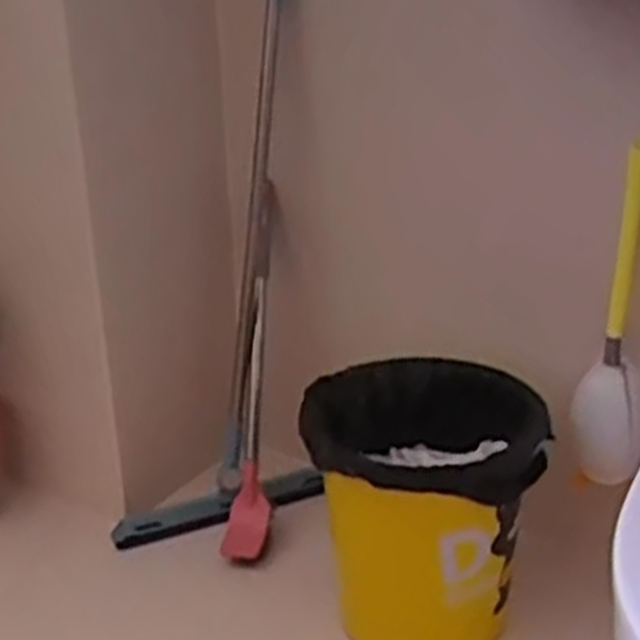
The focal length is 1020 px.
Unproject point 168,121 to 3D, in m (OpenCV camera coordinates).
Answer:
(-0.253, -0.331, 1.713)

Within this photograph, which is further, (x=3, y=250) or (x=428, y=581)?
(x=3, y=250)

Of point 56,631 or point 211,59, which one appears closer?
point 56,631

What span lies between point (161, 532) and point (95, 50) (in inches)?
33.11

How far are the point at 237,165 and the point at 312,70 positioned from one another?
24.3cm

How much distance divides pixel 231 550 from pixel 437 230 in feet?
1.81

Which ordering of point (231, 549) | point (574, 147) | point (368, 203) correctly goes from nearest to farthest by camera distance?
point (574, 147), point (231, 549), point (368, 203)

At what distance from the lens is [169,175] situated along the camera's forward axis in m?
1.74

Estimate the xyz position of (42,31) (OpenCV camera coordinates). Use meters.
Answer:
(-0.354, -0.368, 1.315)

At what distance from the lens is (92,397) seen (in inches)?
58.81

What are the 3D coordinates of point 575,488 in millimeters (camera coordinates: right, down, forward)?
(336, 222, 1326)

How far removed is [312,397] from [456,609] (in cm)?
29.7

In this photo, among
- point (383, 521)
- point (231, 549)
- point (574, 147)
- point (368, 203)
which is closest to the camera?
point (383, 521)

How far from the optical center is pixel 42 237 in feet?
4.80

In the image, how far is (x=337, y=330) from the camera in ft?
5.57

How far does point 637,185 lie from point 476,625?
23.41 inches

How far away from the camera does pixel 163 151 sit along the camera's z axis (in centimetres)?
173.2

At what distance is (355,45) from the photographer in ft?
4.69

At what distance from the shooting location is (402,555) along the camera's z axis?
3.766ft

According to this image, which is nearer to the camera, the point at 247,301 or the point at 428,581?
the point at 428,581

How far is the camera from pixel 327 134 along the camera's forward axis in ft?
5.03

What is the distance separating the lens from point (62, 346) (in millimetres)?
1513

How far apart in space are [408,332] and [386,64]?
0.44 meters
